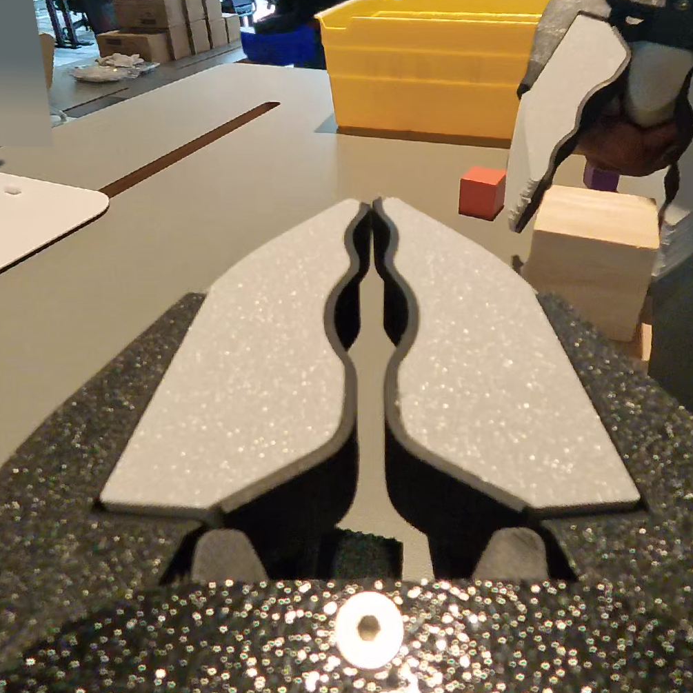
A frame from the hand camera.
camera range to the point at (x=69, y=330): 0.292 meters.
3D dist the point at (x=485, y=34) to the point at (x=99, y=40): 2.643 meters.
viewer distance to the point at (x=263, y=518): 0.071 meters.
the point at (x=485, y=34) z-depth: 0.415 meters.
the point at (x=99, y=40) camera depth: 2.427 meters.
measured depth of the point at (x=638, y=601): 0.060 meters.
